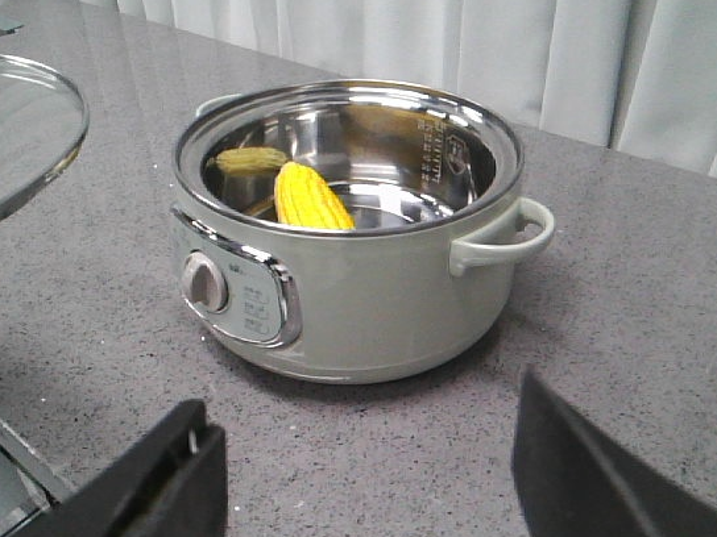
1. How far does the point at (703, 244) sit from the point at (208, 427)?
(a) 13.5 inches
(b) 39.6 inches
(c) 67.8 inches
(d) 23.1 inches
(d)
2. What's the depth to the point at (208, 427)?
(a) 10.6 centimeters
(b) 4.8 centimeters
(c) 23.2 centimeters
(a)
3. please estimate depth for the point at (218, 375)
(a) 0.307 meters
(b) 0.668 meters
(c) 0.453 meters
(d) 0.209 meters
(c)
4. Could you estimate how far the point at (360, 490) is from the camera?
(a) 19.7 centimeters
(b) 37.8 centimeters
(b)
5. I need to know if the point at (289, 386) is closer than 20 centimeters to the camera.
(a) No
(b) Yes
(a)
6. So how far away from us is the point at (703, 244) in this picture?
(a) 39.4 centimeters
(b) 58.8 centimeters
(b)
